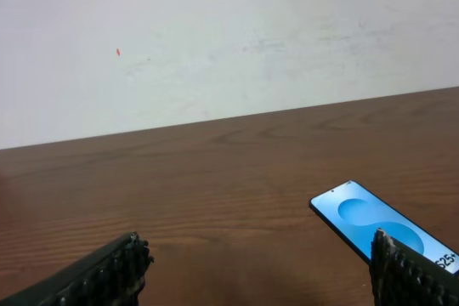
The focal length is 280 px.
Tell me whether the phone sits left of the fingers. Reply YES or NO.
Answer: NO.
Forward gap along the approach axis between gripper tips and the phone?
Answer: 18.9 cm.
